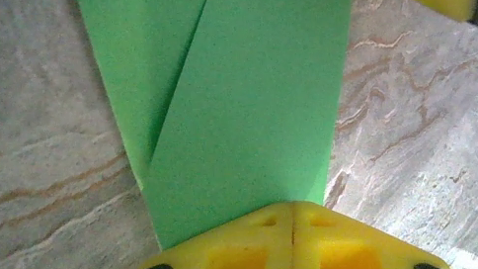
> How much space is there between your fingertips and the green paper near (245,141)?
The fingertips are 0.028 metres from the green paper near (245,141).
